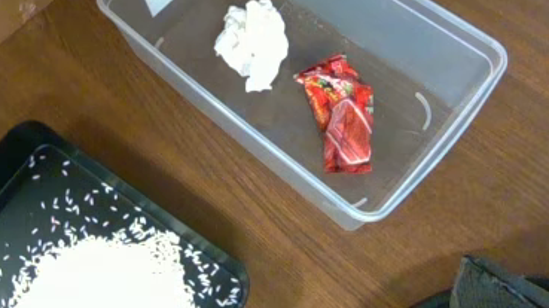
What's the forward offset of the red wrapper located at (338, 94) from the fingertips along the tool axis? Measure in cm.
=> 33.3 cm along the approach axis.
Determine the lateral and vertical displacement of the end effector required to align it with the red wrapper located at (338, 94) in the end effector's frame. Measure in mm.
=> Go 104 mm to the right and 107 mm down.
